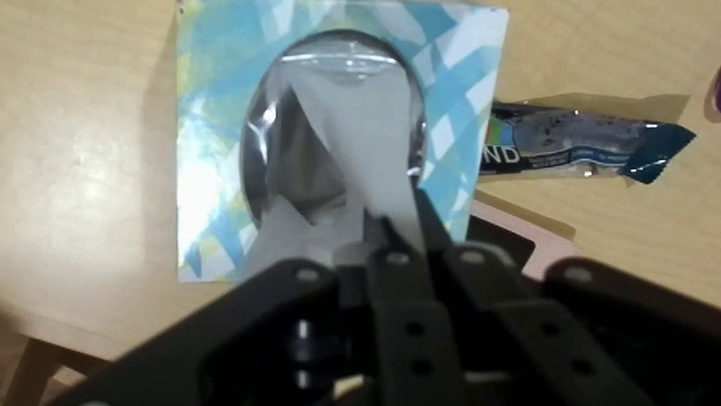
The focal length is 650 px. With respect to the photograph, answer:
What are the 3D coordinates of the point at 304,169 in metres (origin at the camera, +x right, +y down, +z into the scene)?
(-0.018, -0.011, 0.206)

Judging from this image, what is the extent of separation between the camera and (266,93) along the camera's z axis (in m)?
0.216

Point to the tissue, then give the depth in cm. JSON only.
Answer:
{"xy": [379, 135], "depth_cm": 19.6}

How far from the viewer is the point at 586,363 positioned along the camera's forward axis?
9.6 centimetres

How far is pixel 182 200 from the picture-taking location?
23.1cm

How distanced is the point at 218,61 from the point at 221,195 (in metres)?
0.050

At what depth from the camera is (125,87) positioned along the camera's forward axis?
33.5 centimetres

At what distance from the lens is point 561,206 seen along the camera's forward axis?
1.386ft

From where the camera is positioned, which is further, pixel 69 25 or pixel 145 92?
pixel 145 92

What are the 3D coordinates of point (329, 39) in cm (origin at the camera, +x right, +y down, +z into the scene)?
(-1.1, -5.5, 21.3)

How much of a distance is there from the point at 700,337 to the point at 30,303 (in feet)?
1.241

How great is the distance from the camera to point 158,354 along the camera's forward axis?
0.096 metres

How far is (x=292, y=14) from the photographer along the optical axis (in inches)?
8.18

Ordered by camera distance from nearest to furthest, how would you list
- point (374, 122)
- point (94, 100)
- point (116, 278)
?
point (374, 122) → point (94, 100) → point (116, 278)

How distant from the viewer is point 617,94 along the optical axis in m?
0.393

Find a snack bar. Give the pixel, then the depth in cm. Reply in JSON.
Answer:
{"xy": [573, 139], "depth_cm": 38.5}

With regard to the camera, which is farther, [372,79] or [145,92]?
[145,92]

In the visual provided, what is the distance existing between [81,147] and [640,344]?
31.1 cm

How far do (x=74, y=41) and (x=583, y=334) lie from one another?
30.0cm
